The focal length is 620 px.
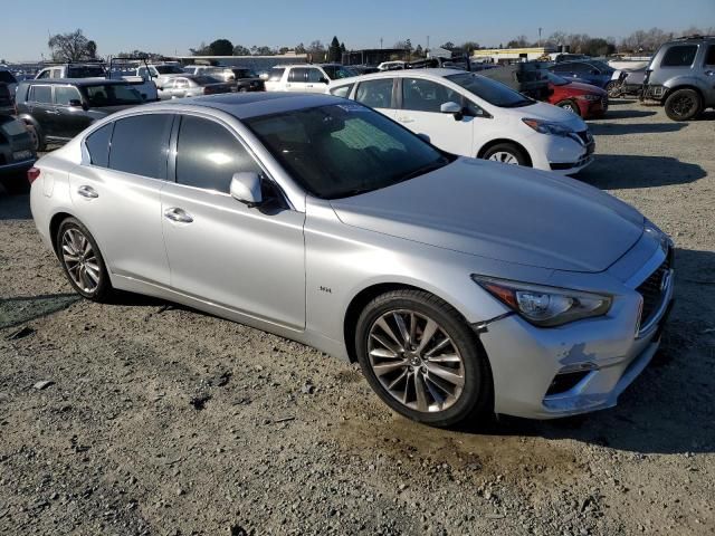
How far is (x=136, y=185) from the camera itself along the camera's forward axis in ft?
14.0

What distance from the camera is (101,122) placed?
487 centimetres

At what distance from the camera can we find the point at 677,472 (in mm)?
2785

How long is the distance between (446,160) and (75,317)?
310 centimetres

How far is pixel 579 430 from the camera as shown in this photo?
3.13 meters

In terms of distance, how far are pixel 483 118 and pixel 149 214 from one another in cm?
561

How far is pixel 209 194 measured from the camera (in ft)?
12.7

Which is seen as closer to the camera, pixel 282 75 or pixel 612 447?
pixel 612 447

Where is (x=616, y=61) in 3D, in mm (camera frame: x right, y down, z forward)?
(12544, -9997, 29891)

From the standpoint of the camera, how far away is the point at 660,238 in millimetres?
3559

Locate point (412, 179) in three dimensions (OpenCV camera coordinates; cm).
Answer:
(35, -56, 388)

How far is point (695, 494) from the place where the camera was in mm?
2648

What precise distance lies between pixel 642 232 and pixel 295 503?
238cm

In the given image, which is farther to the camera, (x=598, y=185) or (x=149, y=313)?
(x=598, y=185)

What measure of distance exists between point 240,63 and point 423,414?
62746mm

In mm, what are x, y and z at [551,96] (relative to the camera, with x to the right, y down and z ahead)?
(5141, -4548, 16344)

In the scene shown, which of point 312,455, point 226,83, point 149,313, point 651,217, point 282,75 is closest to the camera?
point 312,455

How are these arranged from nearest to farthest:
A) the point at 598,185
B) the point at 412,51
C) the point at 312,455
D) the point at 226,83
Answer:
the point at 312,455, the point at 598,185, the point at 226,83, the point at 412,51

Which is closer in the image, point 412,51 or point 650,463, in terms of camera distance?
point 650,463

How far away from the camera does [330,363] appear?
3938 millimetres

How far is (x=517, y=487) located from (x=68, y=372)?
9.45 ft

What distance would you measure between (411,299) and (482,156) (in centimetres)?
604

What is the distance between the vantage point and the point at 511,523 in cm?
255
